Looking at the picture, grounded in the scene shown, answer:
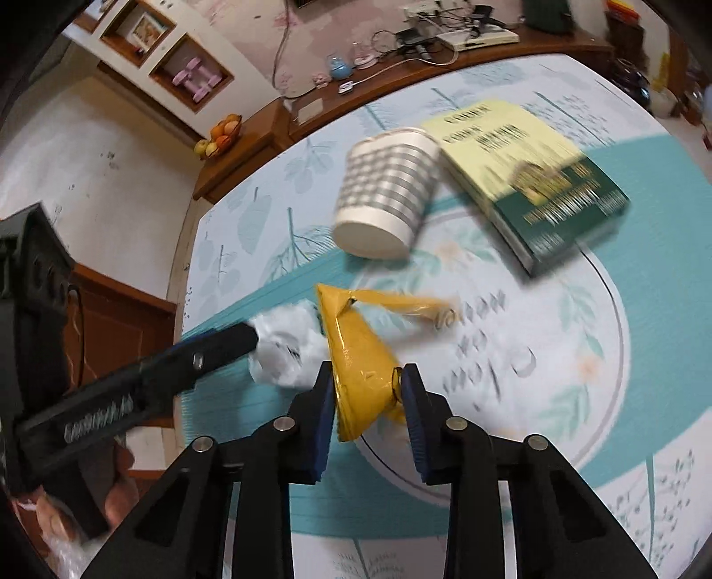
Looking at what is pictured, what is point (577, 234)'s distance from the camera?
4.54 inches

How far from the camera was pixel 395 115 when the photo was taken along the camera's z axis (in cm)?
25.6

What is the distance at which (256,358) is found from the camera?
14.3 centimetres

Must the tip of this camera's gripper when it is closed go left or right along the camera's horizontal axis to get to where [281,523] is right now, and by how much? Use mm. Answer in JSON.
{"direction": "left", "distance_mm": 19}

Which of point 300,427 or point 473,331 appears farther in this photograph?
point 473,331

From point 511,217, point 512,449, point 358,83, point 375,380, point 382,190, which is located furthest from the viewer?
point 358,83

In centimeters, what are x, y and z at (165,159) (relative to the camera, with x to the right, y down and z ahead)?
(-196.7, -140.8, 181.2)

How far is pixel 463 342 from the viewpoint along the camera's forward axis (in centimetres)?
15.5

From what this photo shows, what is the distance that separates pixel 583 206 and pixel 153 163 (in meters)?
2.910

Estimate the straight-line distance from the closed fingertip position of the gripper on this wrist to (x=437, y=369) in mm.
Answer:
50

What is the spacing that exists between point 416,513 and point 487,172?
225mm

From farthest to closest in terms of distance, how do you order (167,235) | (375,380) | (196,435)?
(167,235)
(196,435)
(375,380)

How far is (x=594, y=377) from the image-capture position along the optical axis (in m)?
0.112

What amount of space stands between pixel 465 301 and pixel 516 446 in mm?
106

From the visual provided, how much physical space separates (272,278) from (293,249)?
3.5 cm

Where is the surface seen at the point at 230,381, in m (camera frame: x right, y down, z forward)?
(-0.136, 0.076, 0.237)

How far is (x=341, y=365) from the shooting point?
0.114 meters

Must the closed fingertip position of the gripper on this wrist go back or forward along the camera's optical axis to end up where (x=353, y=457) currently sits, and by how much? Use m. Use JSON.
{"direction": "forward", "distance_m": 0.032}

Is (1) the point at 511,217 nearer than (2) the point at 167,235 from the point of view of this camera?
Yes

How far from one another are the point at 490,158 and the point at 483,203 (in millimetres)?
36

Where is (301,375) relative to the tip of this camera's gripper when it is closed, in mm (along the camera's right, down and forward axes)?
(-40, 6, 24)

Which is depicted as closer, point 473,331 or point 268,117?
point 473,331

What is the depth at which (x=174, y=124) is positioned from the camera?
5.936 feet

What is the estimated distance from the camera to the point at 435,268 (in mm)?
177

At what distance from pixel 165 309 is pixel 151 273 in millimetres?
331

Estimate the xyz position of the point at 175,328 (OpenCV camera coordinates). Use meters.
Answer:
(-1.442, 0.182, 1.664)

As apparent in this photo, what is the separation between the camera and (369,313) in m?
0.187
